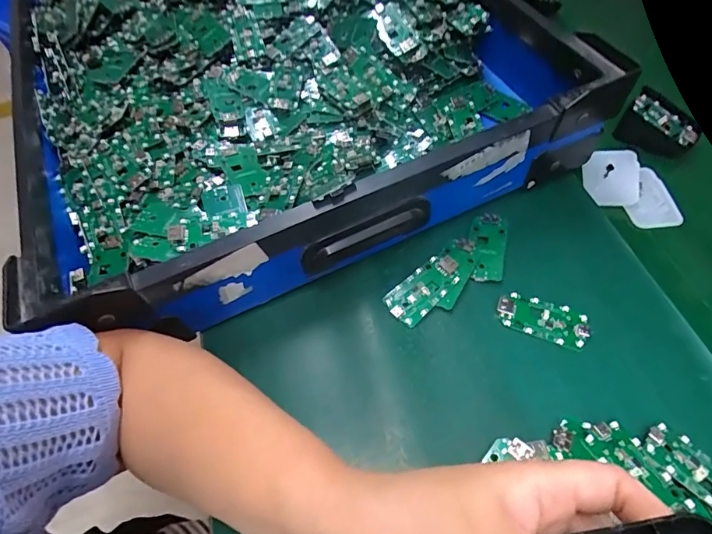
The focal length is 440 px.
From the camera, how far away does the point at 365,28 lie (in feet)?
1.46

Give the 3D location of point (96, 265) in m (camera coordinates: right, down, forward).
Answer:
(-0.197, -0.001, 0.332)

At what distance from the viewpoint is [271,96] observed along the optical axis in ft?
1.44

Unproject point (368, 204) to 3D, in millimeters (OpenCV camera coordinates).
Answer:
(8, -43, 302)

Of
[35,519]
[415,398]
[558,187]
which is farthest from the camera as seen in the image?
[558,187]

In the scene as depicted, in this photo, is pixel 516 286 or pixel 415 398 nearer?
pixel 415 398

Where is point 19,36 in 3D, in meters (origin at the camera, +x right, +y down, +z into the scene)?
(-0.379, -0.259, 0.493)

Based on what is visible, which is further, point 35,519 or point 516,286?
point 516,286

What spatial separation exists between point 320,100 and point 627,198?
29.8 cm

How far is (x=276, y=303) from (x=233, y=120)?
188 mm

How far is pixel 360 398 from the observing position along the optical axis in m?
0.31

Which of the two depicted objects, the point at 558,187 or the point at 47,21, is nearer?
the point at 558,187

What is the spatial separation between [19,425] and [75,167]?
27.6 cm

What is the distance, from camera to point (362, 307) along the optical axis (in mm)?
335

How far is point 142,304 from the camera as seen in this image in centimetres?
27.4

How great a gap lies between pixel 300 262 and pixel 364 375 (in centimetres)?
9.3

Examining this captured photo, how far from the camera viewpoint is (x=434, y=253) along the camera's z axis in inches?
13.90

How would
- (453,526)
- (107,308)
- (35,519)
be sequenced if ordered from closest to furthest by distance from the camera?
(453,526)
(35,519)
(107,308)

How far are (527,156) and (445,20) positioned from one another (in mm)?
194

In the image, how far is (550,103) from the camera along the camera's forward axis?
1.048ft

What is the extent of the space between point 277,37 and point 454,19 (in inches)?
7.40

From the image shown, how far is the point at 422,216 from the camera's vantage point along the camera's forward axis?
34.0 cm

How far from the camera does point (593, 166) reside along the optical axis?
40.6 cm
